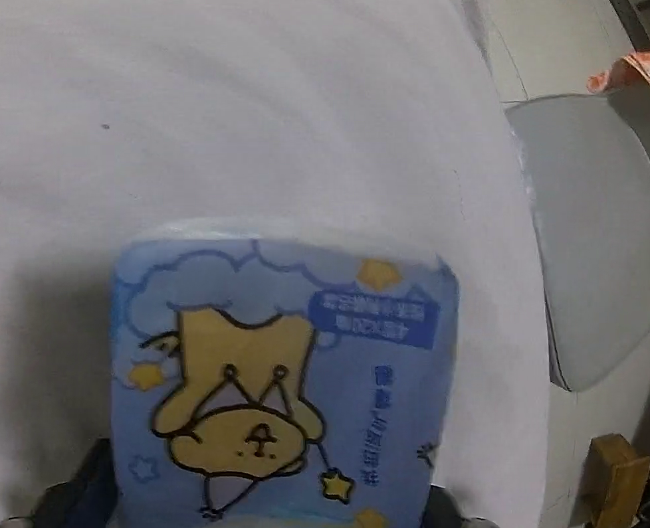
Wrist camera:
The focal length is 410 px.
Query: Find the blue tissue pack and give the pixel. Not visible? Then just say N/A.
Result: (282, 406)
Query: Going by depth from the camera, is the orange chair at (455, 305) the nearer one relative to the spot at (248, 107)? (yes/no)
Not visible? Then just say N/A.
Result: N/A
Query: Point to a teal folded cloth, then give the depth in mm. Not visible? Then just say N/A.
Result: N/A
